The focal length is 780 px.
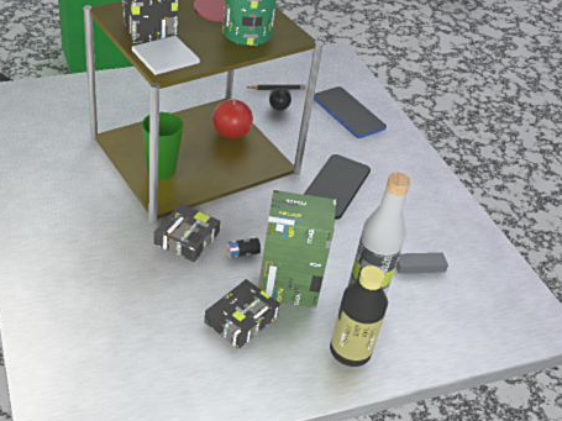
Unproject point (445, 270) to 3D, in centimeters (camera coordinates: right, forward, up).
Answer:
(26.0, 127.4, -9.6)

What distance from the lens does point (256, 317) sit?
1122 mm

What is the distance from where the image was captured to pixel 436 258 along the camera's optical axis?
1.273 metres

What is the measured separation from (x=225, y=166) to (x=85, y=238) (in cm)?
29.5

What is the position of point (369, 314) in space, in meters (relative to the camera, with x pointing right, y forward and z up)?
(0.116, 1.040, -0.136)

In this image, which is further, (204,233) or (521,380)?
(521,380)

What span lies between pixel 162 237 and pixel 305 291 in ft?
0.797

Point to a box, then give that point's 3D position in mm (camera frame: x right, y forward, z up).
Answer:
(297, 247), at (22, 1103, -52)

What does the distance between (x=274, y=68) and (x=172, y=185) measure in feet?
1.484

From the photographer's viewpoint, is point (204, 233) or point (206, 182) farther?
point (206, 182)

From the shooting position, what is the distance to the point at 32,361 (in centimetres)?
105.0

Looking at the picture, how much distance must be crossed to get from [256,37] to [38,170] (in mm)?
455

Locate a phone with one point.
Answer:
(350, 112)

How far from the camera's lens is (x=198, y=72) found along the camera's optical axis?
113.7cm

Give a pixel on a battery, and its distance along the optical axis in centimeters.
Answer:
(243,247), 122.9 centimeters

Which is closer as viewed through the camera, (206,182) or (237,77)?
(206,182)

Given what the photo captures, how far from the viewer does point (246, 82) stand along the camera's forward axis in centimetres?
161.3

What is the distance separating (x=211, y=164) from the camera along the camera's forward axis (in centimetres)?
139.0

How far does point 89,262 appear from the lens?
1.195 meters

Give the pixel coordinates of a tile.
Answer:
(166,54)

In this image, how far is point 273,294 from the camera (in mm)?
1174
